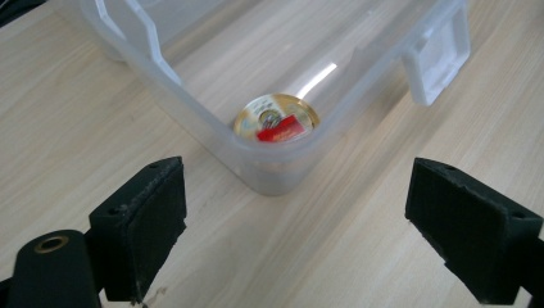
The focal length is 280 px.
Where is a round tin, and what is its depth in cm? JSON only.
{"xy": [279, 118], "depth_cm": 24.4}
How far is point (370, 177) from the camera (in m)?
0.234
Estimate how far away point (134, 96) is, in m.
0.268
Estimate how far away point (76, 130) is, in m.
0.254
